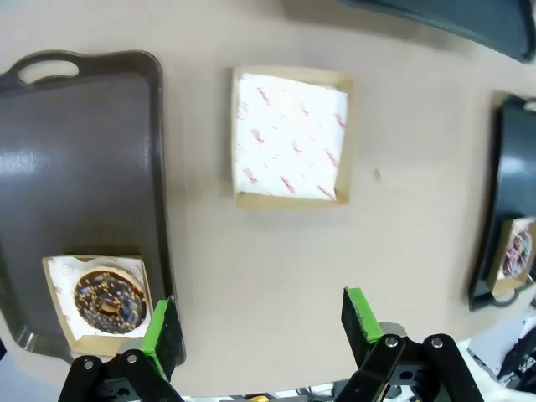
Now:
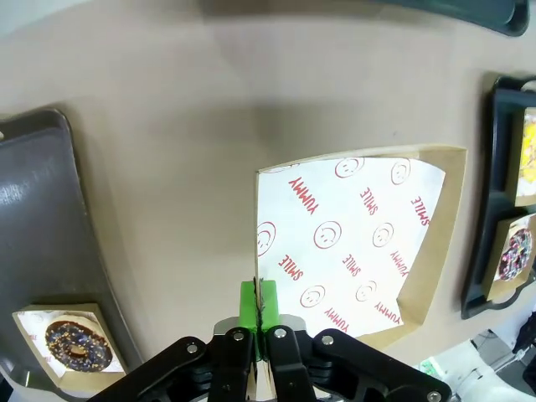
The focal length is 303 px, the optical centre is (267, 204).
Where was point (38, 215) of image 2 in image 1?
[99, 158]
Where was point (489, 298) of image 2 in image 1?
[493, 293]
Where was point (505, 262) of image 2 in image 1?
[509, 259]
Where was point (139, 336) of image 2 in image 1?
[176, 297]
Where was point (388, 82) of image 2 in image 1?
[423, 87]
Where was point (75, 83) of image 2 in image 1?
[166, 40]
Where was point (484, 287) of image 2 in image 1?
[489, 282]
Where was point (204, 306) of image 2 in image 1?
[249, 268]
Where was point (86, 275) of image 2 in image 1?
[137, 225]
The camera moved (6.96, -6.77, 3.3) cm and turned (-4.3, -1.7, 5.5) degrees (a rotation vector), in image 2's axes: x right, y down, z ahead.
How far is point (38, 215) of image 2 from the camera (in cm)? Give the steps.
Match in image 1: (99, 158)
Lens distortion: too large to triangulate
Depth ≈ 26.7 cm
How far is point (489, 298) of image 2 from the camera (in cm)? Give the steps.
Match in image 1: (493, 293)
Lens distortion: too large to triangulate
Depth ≈ 39.4 cm
